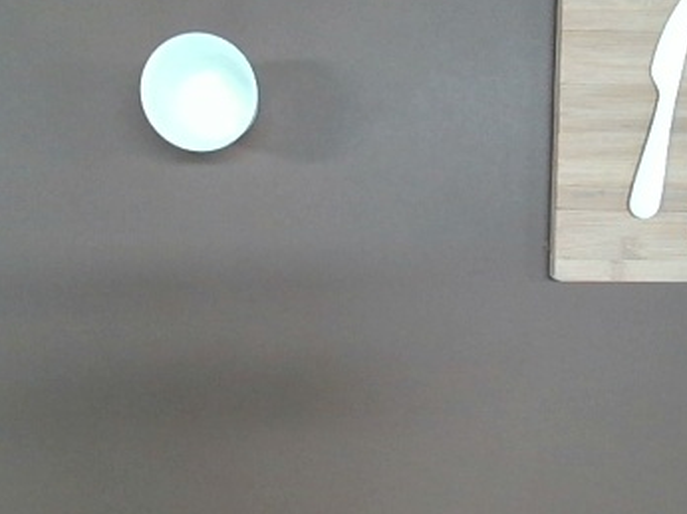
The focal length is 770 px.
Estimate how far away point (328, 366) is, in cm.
60.5
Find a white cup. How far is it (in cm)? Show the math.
Pixel: (201, 92)
Edges: (199, 32), (199, 151)
Apparent size = 151 − 32 = 119 px
Physical size ≈ 8.3 cm
Depth = focal length × physical size / apparent size = 770 × 8.3 / 119 = 53.7 cm
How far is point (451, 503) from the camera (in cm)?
61.9
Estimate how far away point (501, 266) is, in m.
0.60
